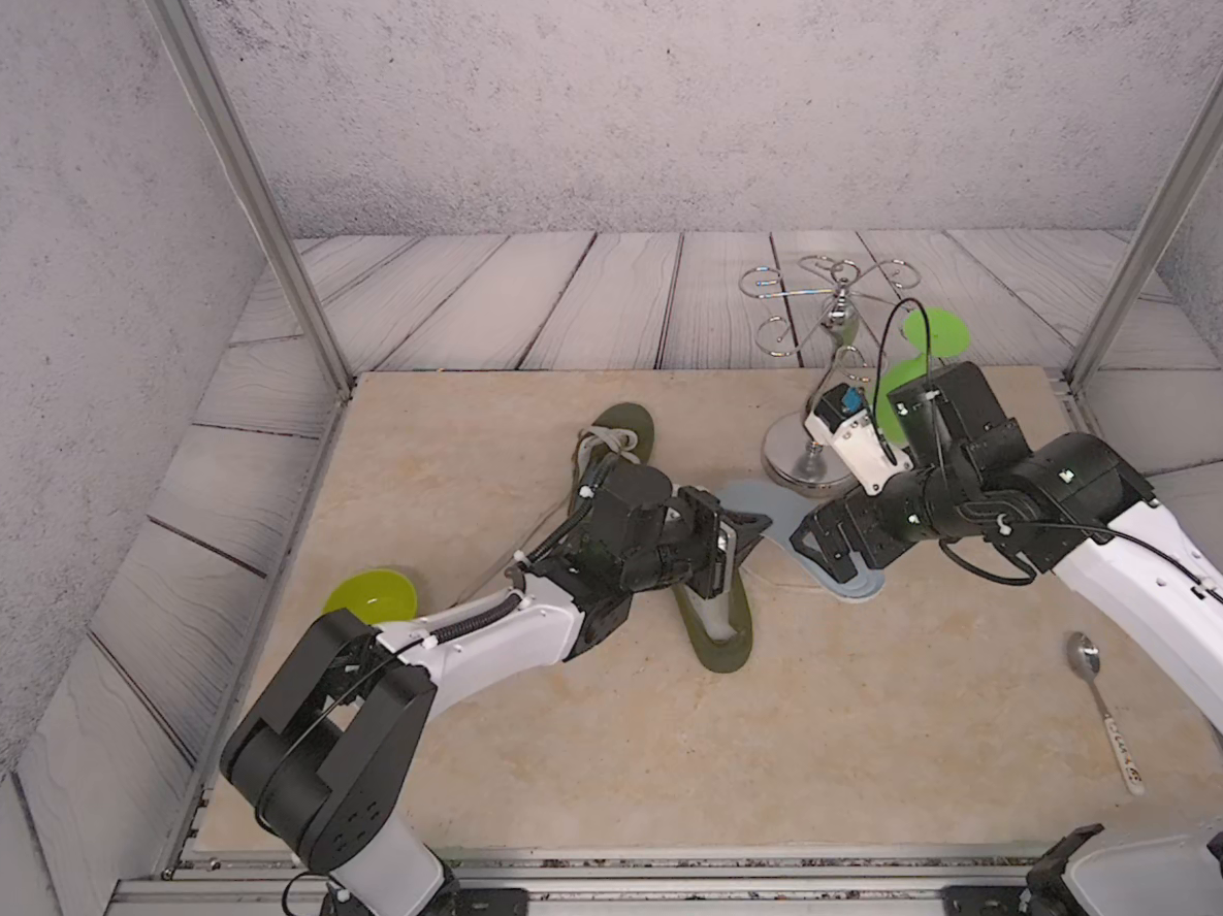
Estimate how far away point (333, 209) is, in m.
1.047
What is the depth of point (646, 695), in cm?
90.9
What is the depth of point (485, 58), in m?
0.907
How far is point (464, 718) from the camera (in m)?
0.887
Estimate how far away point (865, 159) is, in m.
1.001
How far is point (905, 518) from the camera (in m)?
0.613
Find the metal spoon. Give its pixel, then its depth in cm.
(1132, 779), 82.8 cm
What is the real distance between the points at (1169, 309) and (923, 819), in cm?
74.8
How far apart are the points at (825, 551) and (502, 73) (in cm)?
67.4
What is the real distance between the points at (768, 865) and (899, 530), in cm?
42.6
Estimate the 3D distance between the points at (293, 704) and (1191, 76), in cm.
111.7
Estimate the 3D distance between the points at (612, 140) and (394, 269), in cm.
37.8
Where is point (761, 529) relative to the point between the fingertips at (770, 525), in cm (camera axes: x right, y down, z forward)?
-1.4, 0.1, -3.0
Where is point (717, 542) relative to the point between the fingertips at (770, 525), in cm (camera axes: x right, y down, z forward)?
-6.1, 0.7, -7.9
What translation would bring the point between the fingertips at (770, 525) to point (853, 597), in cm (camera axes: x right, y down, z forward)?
6.1, 5.3, -11.7
